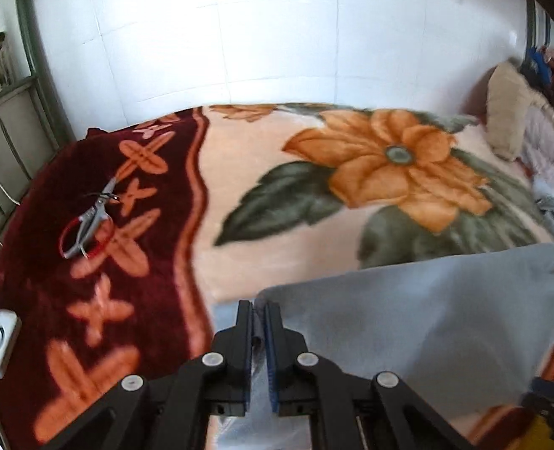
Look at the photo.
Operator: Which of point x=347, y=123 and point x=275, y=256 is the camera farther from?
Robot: point x=347, y=123
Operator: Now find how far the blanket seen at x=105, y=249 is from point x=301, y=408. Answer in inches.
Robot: 15.0
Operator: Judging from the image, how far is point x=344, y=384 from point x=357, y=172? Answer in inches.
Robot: 18.3
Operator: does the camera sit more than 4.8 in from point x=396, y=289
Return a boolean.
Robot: True
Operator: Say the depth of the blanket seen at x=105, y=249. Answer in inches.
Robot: 13.0
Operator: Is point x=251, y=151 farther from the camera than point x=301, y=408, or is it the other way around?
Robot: point x=251, y=151
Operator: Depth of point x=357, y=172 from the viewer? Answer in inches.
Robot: 19.0
